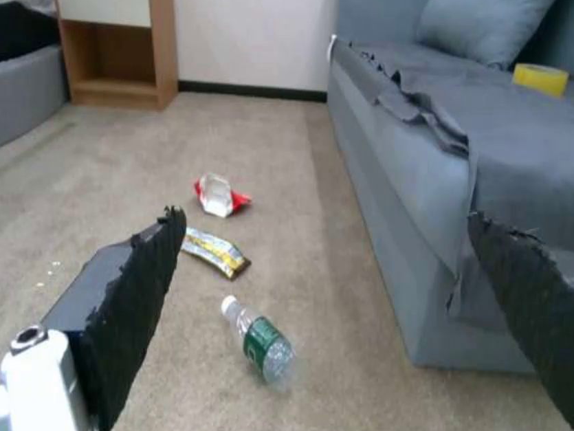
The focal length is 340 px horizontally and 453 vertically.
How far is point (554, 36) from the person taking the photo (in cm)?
107.0

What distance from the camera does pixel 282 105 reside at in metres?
1.792

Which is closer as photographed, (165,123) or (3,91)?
(3,91)

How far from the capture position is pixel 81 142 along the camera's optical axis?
48.76 inches

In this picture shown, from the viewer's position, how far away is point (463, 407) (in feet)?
1.799

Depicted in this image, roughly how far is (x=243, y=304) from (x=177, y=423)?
0.230 m

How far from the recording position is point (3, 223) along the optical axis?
0.836 meters

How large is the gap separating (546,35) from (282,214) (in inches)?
39.59

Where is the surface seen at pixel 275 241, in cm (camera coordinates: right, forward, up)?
(-3.0, 87.1, -5.1)

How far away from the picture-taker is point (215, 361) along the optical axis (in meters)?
0.584

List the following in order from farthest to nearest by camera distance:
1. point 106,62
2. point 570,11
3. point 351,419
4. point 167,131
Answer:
point 106,62 → point 167,131 → point 570,11 → point 351,419

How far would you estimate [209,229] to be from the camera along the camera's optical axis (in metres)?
0.885

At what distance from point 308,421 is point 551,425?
1.324 feet

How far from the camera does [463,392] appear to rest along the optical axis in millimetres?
570

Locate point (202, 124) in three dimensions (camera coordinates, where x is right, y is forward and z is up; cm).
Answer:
(-37.5, 149.7, 30.5)

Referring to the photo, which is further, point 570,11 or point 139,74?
point 139,74

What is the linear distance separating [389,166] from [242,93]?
1380 mm

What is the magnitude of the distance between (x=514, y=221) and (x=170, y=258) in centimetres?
45.9

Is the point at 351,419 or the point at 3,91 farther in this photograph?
the point at 3,91

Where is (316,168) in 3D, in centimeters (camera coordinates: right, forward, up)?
(10.9, 122.5, 12.9)

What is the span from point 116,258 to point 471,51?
131.4 centimetres

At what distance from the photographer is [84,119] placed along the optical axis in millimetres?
1418

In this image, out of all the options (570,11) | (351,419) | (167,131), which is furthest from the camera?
(167,131)
